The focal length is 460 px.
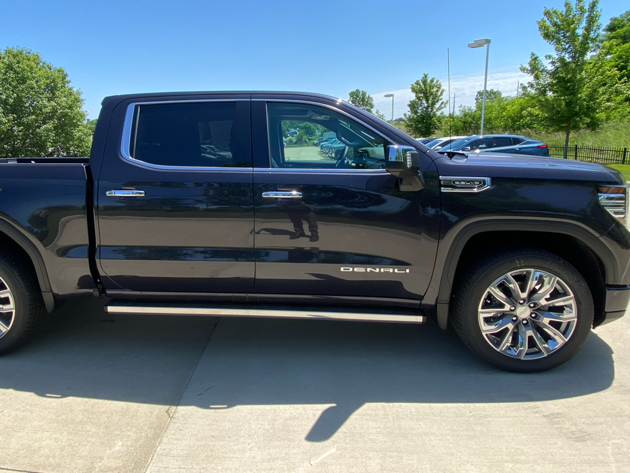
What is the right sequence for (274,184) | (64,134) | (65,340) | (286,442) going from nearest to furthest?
(286,442) → (274,184) → (65,340) → (64,134)

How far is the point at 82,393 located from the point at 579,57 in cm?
2190

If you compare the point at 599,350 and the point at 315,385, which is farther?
the point at 599,350

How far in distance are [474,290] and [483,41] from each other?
24.6 metres

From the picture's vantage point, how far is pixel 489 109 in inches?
2194

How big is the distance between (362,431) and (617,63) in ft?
91.7

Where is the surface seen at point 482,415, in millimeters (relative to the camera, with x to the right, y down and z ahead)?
(960, 1027, 2949)

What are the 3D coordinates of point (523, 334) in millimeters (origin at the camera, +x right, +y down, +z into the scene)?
(1386, 641, 3379)

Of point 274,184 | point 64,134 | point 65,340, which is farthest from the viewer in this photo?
point 64,134

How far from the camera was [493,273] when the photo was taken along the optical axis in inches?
128

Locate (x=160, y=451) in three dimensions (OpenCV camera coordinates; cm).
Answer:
(-82, 111, 248)

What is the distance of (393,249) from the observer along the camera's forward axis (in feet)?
10.5

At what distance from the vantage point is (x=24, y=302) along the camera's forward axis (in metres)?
3.24

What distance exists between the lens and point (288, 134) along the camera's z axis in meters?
3.29

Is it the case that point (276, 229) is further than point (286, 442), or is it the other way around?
point (276, 229)

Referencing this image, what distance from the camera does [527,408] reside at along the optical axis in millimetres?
3049

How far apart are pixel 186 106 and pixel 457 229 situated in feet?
6.84

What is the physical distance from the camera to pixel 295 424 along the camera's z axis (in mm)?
2761

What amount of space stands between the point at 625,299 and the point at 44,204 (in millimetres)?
4013

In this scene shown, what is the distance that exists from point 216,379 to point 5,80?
23786 millimetres

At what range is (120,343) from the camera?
368cm

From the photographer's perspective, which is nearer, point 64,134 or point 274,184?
point 274,184

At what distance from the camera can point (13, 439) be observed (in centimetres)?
251
